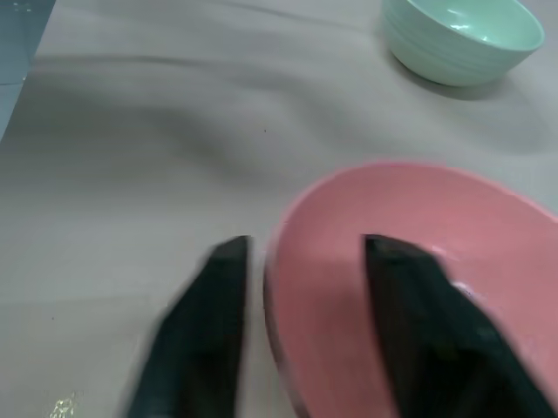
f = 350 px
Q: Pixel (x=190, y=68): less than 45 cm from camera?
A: yes
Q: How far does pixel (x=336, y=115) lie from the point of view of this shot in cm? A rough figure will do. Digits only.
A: 24
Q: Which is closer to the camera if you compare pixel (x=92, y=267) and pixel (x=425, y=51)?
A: pixel (x=92, y=267)
